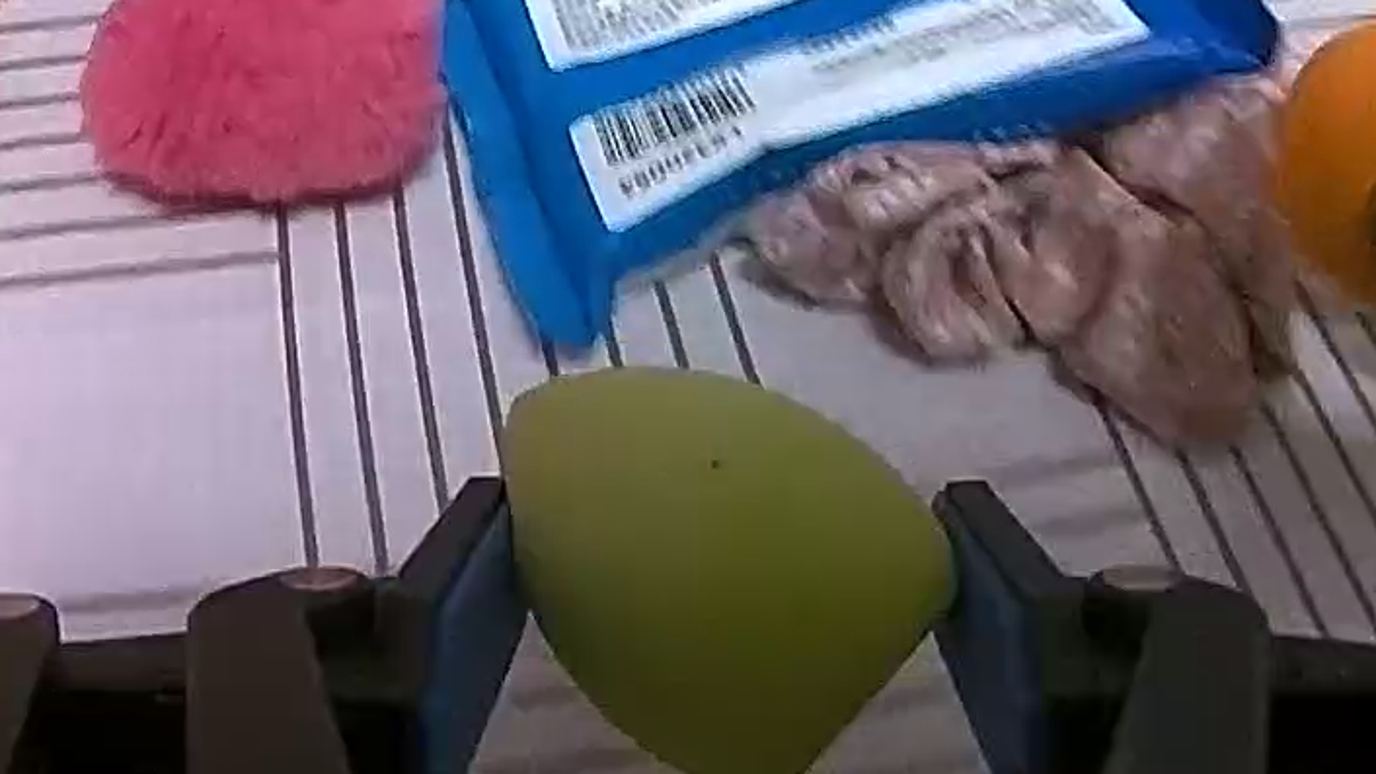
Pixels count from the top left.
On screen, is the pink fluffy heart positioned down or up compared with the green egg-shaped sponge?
up
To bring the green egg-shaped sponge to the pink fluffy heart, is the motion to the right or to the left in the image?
left
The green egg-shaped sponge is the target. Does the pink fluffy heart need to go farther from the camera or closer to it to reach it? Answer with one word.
closer
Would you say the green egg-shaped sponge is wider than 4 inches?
no
